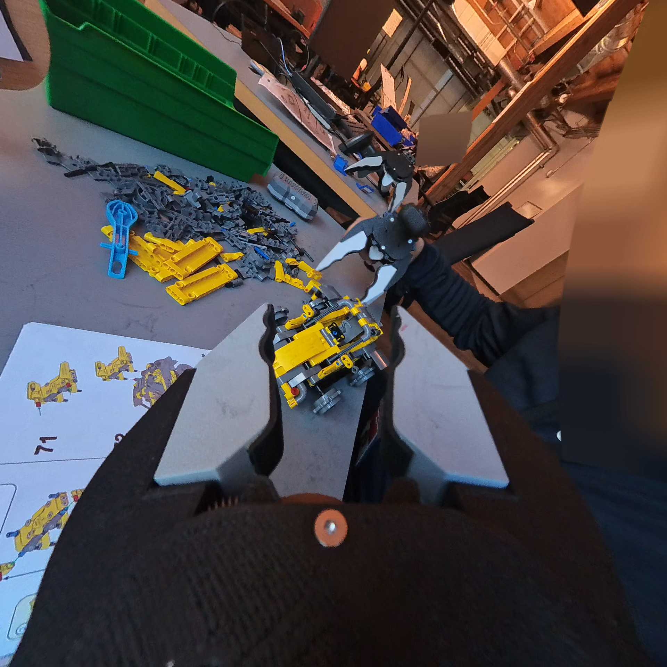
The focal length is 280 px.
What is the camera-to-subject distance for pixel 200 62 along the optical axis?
0.499 m

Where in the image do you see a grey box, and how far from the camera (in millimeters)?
(292, 195), 549 millimeters

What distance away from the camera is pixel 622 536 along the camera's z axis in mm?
235

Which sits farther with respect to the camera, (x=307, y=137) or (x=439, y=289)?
(x=307, y=137)

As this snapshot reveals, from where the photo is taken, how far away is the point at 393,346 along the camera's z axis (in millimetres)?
111

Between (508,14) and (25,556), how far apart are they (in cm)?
813.2

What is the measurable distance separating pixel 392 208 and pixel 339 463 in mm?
639

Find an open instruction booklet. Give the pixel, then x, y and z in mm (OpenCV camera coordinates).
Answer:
(72, 397), at (-176, 43, 188)

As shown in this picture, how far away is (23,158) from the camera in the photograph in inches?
10.66

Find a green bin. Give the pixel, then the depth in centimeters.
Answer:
[144,90], 34.8 centimeters

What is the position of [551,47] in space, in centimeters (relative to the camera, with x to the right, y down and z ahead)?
(363.8, -477.2, 466.3)

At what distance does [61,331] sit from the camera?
0.208 metres

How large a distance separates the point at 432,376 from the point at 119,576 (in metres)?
0.084

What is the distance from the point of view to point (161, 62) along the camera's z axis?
472 mm

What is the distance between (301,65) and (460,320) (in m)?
4.154

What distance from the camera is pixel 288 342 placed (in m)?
0.301

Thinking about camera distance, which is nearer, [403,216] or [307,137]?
[403,216]

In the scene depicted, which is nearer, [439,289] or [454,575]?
[454,575]

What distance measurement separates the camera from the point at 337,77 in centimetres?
397.1

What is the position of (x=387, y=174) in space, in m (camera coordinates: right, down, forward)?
(0.141, -0.415, 0.730)
